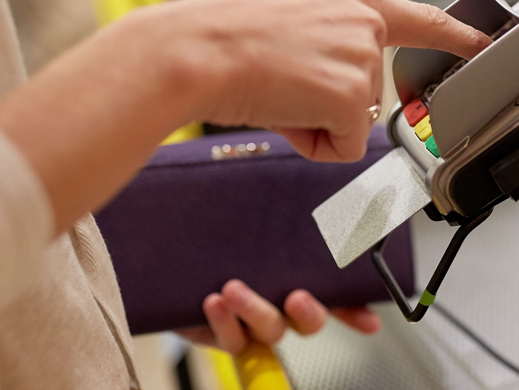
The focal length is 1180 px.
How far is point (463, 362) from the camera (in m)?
0.728
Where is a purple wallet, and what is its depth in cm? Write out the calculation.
Location: (237, 229)
Edge pixels: (103, 236), (406, 223)
Size in pixels = √((406 - 103)² + (236 - 223)²) = 303 px
Physical size ≈ 17.7 cm
Depth = focal length × physical size / size in pixels = 1180 × 17.7 / 303 = 68.9 cm
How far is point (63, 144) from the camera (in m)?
0.429
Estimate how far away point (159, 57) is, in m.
0.444
